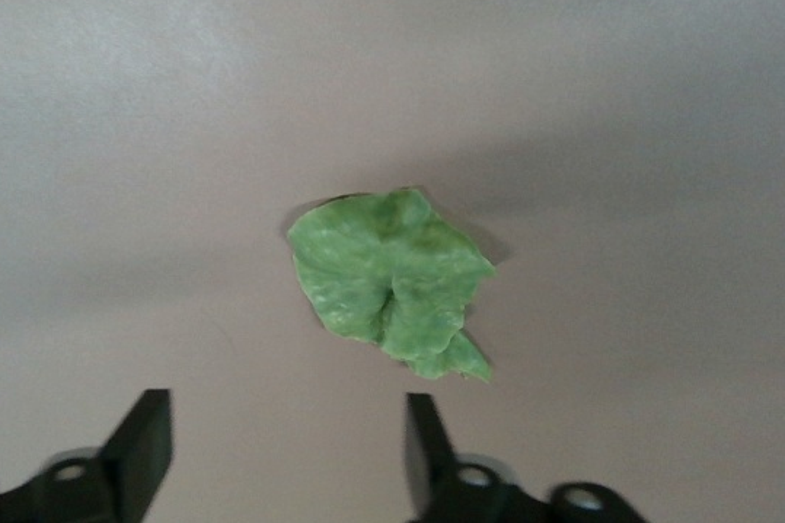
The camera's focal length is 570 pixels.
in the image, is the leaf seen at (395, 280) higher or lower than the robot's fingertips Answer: higher
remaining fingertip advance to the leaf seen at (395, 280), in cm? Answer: roughly 14.6 centimetres
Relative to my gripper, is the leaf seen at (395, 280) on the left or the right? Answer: right
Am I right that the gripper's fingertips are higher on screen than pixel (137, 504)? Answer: yes
